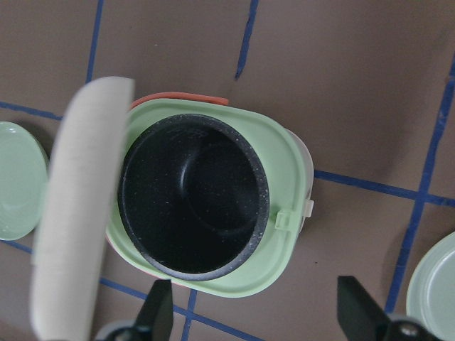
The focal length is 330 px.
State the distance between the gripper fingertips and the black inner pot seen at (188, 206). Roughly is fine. Roughly 24 cm.
